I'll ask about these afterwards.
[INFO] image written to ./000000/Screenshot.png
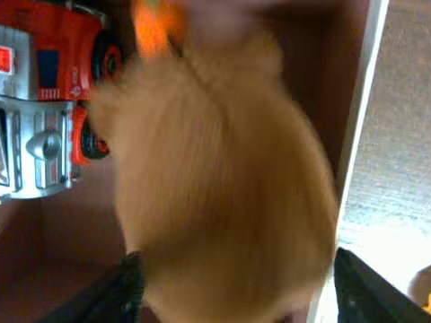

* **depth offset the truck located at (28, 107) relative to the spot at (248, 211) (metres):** 0.039
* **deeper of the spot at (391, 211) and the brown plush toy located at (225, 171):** spot at (391, 211)
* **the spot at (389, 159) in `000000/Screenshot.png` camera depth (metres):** 0.182
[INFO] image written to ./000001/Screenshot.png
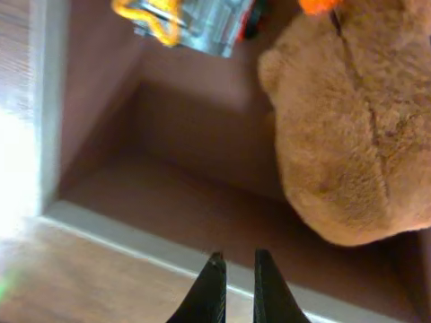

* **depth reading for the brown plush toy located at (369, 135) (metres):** 0.108
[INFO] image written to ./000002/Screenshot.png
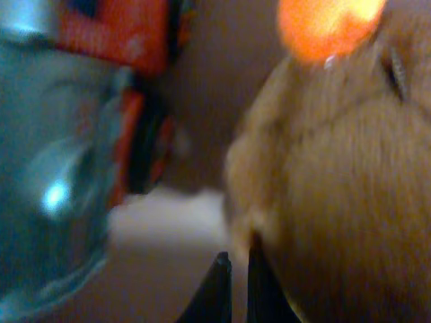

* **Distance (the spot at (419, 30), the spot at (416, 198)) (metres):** 0.068
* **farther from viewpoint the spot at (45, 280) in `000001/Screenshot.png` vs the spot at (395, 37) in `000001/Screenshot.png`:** spot at (45, 280) in `000001/Screenshot.png`
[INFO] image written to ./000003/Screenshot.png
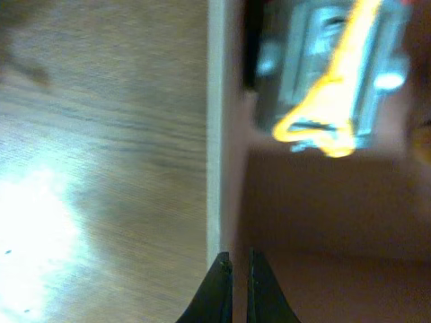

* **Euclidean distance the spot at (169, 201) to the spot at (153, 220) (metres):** 0.020
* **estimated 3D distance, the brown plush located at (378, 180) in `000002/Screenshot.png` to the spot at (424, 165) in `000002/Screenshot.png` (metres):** 0.020
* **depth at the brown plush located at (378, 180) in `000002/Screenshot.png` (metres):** 0.115
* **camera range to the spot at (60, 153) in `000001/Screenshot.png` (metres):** 0.136
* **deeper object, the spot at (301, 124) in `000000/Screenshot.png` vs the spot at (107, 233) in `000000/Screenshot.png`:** spot at (107, 233) in `000000/Screenshot.png`
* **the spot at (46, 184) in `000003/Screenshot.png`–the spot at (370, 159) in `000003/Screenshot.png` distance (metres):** 0.219
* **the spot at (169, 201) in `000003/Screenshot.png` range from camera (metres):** 0.200
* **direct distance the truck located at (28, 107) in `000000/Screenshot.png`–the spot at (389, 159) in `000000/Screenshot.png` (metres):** 0.204
